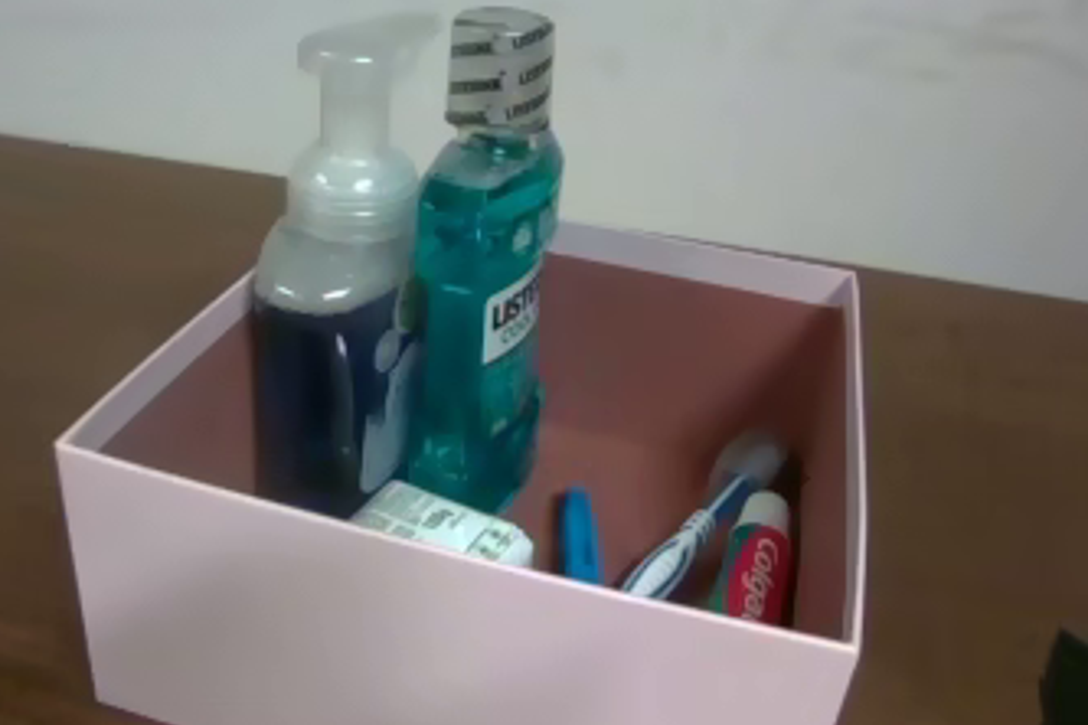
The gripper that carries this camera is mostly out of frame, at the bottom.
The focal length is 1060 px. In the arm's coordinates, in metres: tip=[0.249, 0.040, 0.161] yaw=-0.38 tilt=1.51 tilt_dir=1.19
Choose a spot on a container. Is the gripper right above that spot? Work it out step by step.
Container: pixel (459, 644)
Spot straight below the gripper: below the picture
Offset right in the picture ≈ 0.002 m
Offset up in the picture ≈ 0.113 m
Picture right, in the arm's axes = (cos(yaw), sin(yaw)) = (cos(-0.38), sin(-0.38)) = (0.929, -0.371)
Picture up, in the arm's axes = (-sin(yaw), cos(yaw)) = (0.371, 0.929)
Move = offset right × picture right + offset up × picture up = 0.002 × (0.929, -0.371) + 0.113 × (0.371, 0.929) = (0.044, 0.104) m
Goal = tip + move = (0.249, 0.040) + (0.044, 0.104) = (0.293, 0.144) m
Length of the move = √(0.044² + 0.104²) = 0.113 m
Lined up (within 0.02 m)? 0.113 ≥ 0.02, so no
